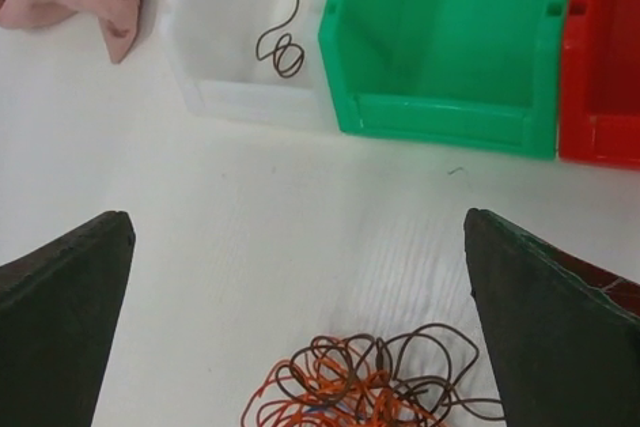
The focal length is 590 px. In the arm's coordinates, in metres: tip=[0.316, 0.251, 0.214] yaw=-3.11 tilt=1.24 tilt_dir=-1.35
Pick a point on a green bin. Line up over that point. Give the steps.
Green bin: at (445, 8)
Spot straight below the gripper: (482, 281)
Error right in the picture ≈ -0.006 m
Error up in the picture ≈ 0.165 m
Picture right, in the arm's axes = (cos(yaw), sin(yaw)) = (cos(-3.11), sin(-3.11)) = (-1.000, -0.032)
Picture up, in the arm's axes = (-sin(yaw), cos(yaw)) = (0.032, -1.000)
Move = error right * picture right + error up * picture up = -0.006 * (-1.000, -0.032) + 0.165 * (0.032, -1.000) = (0.011, -0.165) m
New position = tip + move = (0.316, 0.251) + (0.011, -0.165) = (0.327, 0.086) m
Distance to move = sqrt(0.011^2 + (-0.165)^2) = 0.165 m
Already lined up (within 0.02 m)? 0.165 >= 0.02, so no
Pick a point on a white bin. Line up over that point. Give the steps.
White bin: at (228, 3)
Spot straight below the gripper: (482, 281)
Error right in the picture ≈ -0.147 m
Error up in the picture ≈ 0.194 m
Picture right, in the arm's axes = (cos(yaw), sin(yaw)) = (cos(-3.11), sin(-3.11)) = (-1.000, -0.032)
Picture up, in the arm's axes = (-sin(yaw), cos(yaw)) = (0.032, -1.000)
Move = error right * picture right + error up * picture up = -0.147 * (-1.000, -0.032) + 0.194 * (0.032, -1.000) = (0.153, -0.189) m
New position = tip + move = (0.316, 0.251) + (0.153, -0.189) = (0.469, 0.062) m
Distance to move = sqrt(0.153^2 + (-0.189)^2) = 0.243 m
Already lined up (within 0.02 m)? 0.243 >= 0.02, so no
